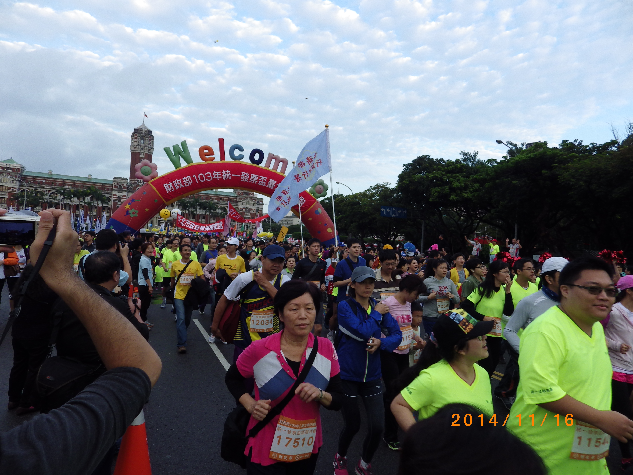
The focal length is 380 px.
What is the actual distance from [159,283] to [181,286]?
5.58m

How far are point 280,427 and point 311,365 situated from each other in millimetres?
351

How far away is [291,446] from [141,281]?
5.89m

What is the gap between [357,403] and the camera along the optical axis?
2947mm

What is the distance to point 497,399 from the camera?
4.48 metres

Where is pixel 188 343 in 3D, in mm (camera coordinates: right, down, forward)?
(-2189, 1804, 6469)

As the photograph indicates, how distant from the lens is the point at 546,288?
3.29 meters

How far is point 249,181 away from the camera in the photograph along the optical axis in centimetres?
1523

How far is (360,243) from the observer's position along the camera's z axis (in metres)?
6.18

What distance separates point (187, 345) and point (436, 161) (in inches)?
1036

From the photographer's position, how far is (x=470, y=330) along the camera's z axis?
1981 millimetres

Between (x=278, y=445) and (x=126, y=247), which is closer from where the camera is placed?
(x=278, y=445)

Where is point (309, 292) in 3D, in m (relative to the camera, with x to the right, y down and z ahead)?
(-0.05, 0.34, 2.31)

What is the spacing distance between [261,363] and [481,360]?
10.3ft

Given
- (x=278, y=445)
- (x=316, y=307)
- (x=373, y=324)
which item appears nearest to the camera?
(x=278, y=445)

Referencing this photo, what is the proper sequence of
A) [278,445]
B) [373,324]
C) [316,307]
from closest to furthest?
[278,445]
[316,307]
[373,324]

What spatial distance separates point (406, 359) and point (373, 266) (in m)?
3.44

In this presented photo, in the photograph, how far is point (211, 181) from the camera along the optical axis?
49.9 feet

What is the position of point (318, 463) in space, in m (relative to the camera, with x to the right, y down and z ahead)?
(0.01, 1.86, 3.11)

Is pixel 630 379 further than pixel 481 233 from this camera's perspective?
No

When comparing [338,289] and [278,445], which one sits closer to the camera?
[278,445]

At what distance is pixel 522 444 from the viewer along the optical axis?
810 mm

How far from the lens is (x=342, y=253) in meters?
10.5
